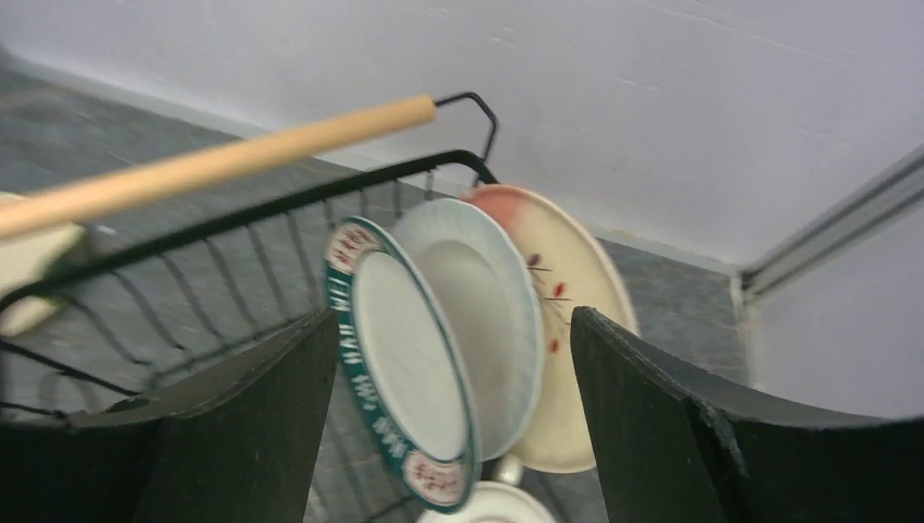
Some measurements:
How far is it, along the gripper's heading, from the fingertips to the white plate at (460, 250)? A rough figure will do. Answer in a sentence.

Measured along the approach axis, the fingertips are short of the white plate at (460, 250) by 13 cm.

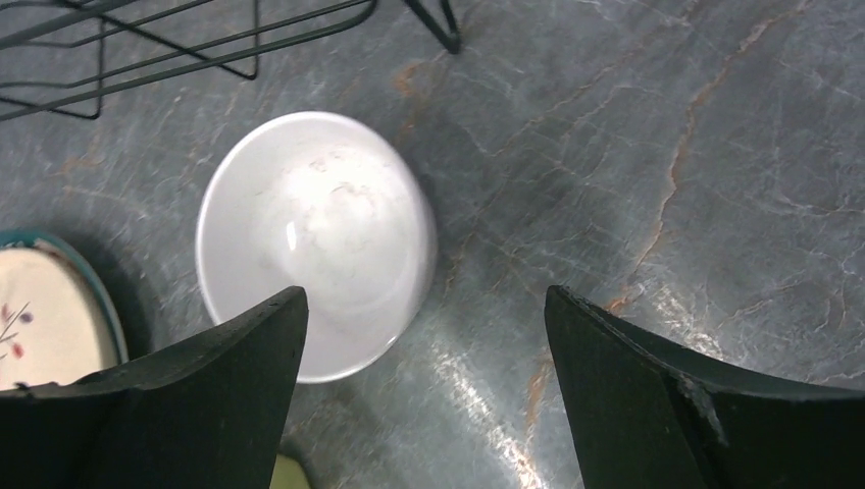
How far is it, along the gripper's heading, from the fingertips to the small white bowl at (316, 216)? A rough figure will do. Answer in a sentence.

Measured along the approach axis, the fingertips are short of the small white bowl at (316, 216) by 7 cm.

